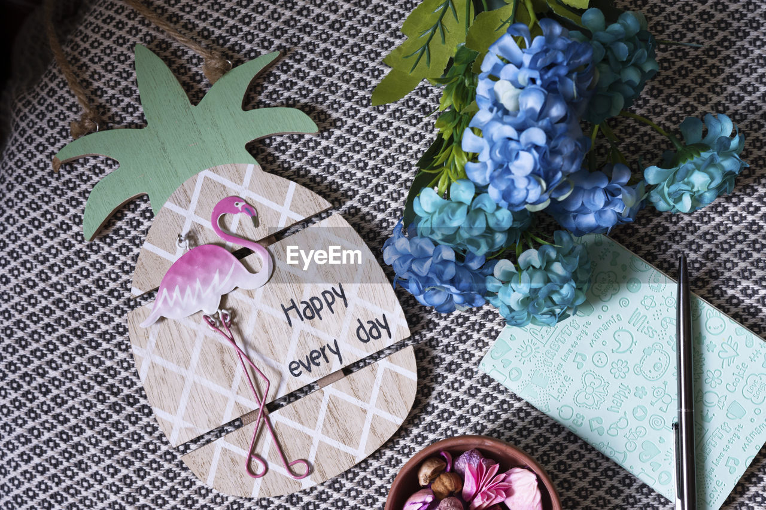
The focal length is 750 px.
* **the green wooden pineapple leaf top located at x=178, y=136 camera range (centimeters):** 41.6
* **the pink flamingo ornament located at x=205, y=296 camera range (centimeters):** 40.6
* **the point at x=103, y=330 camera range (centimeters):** 41.9
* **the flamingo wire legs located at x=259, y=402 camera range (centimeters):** 40.8
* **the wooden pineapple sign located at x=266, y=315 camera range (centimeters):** 41.1
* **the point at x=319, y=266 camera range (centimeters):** 41.3
